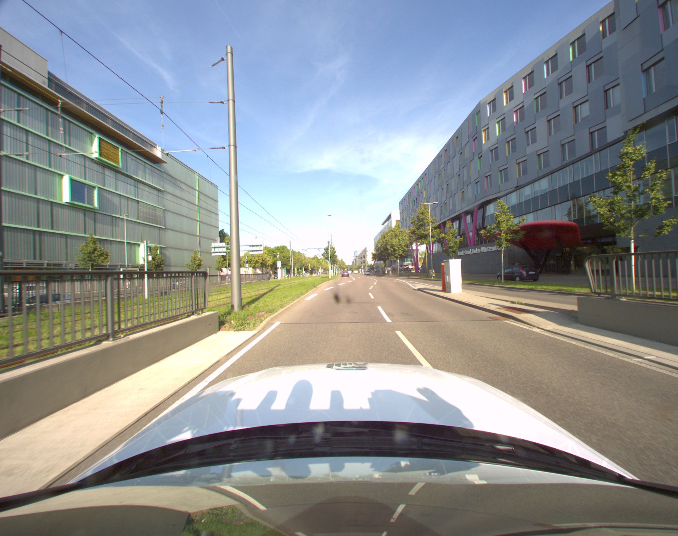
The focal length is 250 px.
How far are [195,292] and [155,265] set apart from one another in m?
42.4

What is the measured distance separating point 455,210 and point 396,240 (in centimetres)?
1321

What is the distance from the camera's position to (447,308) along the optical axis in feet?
30.9

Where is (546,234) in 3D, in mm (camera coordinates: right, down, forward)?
(21585, -3313, 27049)

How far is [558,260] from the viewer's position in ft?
100

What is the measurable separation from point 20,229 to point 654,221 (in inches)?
2290

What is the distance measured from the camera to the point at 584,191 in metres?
25.4

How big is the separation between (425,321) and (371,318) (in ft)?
5.18

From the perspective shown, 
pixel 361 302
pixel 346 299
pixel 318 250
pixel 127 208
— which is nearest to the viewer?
pixel 361 302

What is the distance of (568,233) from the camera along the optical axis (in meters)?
24.8

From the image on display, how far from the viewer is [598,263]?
237 inches

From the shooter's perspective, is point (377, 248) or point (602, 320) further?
point (377, 248)

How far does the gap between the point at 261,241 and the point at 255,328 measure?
143 ft

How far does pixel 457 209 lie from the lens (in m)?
51.0

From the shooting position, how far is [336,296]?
14.2 metres

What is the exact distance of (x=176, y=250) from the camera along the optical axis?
5184 centimetres

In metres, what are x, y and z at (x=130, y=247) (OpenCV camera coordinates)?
(-34.37, -3.01, 40.82)

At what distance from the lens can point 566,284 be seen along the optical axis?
16.2 m

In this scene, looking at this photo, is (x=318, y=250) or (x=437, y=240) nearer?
(x=437, y=240)

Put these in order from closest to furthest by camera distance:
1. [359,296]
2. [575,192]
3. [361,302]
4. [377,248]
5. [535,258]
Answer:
[361,302]
[359,296]
[575,192]
[535,258]
[377,248]

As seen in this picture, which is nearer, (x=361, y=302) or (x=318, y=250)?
(x=361, y=302)

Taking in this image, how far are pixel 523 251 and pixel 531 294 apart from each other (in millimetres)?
28102

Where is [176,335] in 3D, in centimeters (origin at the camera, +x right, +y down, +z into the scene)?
(-314, 127, 477)
